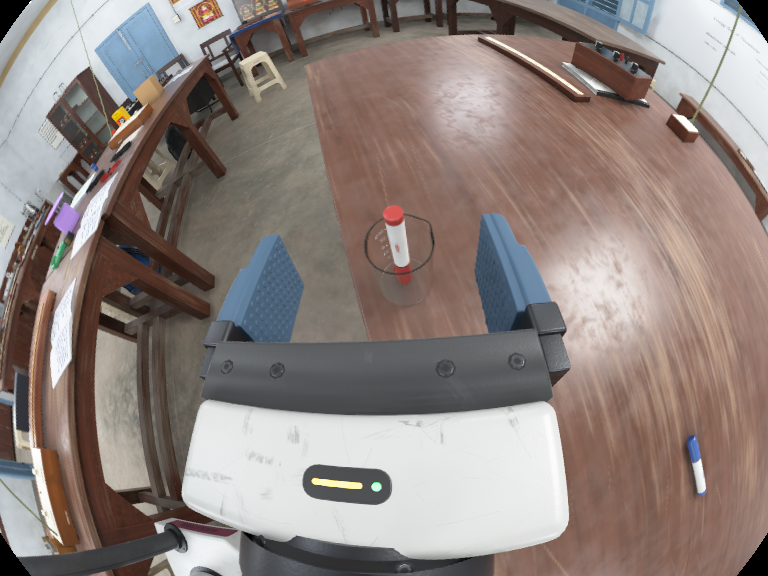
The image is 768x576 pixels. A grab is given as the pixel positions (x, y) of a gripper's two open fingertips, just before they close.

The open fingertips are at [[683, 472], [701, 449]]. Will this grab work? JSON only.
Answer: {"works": true}

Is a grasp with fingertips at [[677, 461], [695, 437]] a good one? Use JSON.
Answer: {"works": false, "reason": "off_balance"}

